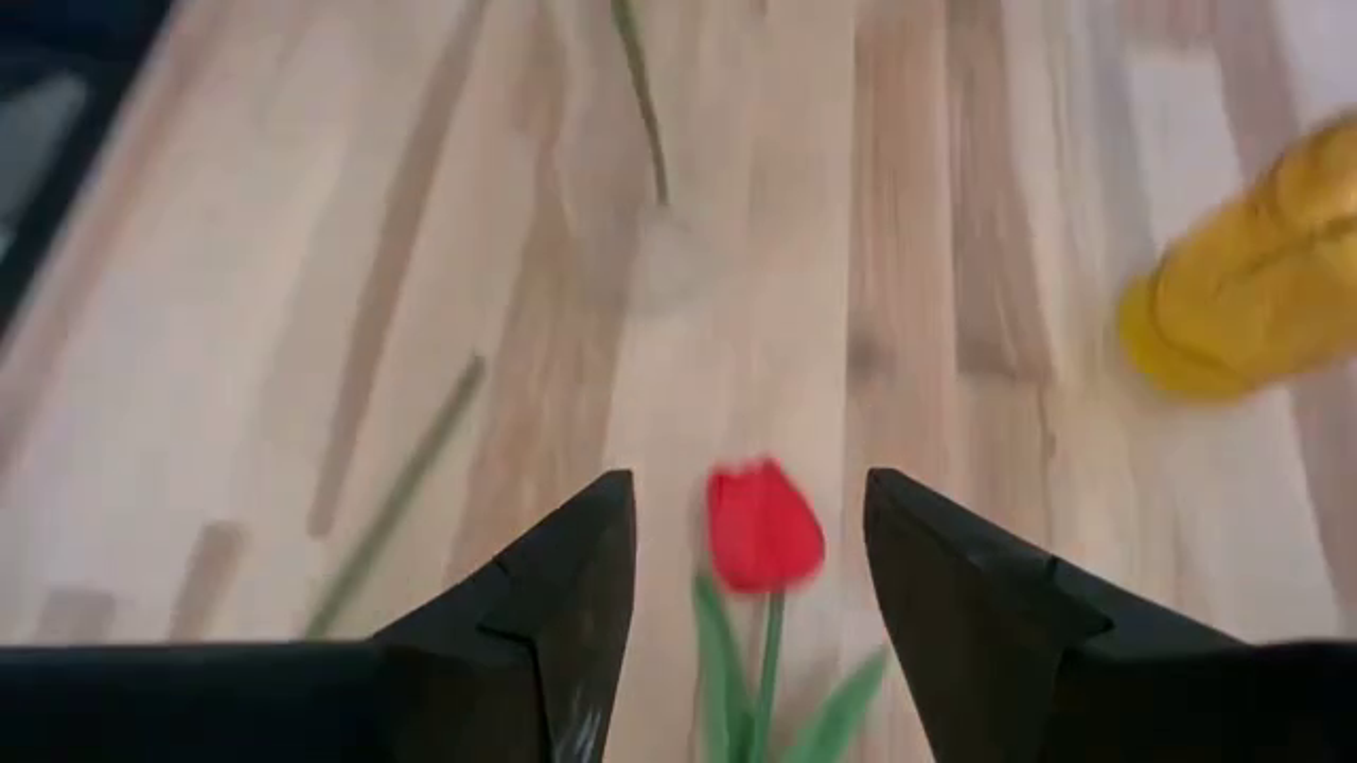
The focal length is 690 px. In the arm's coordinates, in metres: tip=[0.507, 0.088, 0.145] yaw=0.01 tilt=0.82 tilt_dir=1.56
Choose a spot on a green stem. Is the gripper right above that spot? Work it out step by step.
Green stem: pixel (774, 600)
Going straight down, the gripper lands at: (709, 619)
Gap right in the picture: about 0.023 m
Gap up in the picture: about 0.006 m
Picture right, in the arm's axes = (cos(yaw), sin(yaw)) = (cos(0.01), sin(0.01)) = (1.000, 0.010)
Picture up, in the arm's axes = (-sin(yaw), cos(yaw)) = (-0.010, 1.000)
Move = gap right * picture right + gap up * picture up = 0.023 * (1.000, 0.010) + 0.006 * (-0.010, 1.000) = (0.023, 0.006) m
Goal = tip + move = (0.507, 0.088) + (0.023, 0.006) = (0.530, 0.094) m
Length of the move = sqrt(0.023^2 + 0.006^2) = 0.024 m
Lined up (within 0.02 m)? 0.024 >= 0.02, so no
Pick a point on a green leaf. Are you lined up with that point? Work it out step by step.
Green leaf: pixel (832, 723)
Going straight down, the gripper lands at: (709, 619)
Gap right in the picture: about 0.040 m
Gap up in the picture: about -0.032 m
Picture right, in the arm's axes = (cos(yaw), sin(yaw)) = (cos(0.01), sin(0.01)) = (1.000, 0.010)
Picture up, in the arm's axes = (-sin(yaw), cos(yaw)) = (-0.010, 1.000)
Move = gap right * picture right + gap up * picture up = 0.040 * (1.000, 0.010) + (-0.032) * (-0.010, 1.000) = (0.040, -0.032) m
Goal = tip + move = (0.507, 0.088) + (0.040, -0.032) = (0.547, 0.056) m
Length of the move = sqrt(0.040^2 + (-0.032)^2) = 0.051 m
Lined up (within 0.02 m)? 0.051 >= 0.02, so no
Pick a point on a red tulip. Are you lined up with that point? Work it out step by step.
Red tulip: pixel (760, 518)
Going straight down, the gripper lands at: (709, 619)
Gap right in the picture: about 0.016 m
Gap up in the picture: about 0.029 m
Picture right, in the arm's axes = (cos(yaw), sin(yaw)) = (cos(0.01), sin(0.01)) = (1.000, 0.010)
Picture up, in the arm's axes = (-sin(yaw), cos(yaw)) = (-0.010, 1.000)
Move = gap right * picture right + gap up * picture up = 0.016 * (1.000, 0.010) + 0.029 * (-0.010, 1.000) = (0.016, 0.029) m
Goal = tip + move = (0.507, 0.088) + (0.016, 0.029) = (0.523, 0.117) m
Length of the move = sqrt(0.016^2 + 0.029^2) = 0.033 m
Lined up (within 0.02 m)? 0.033 >= 0.02, so no
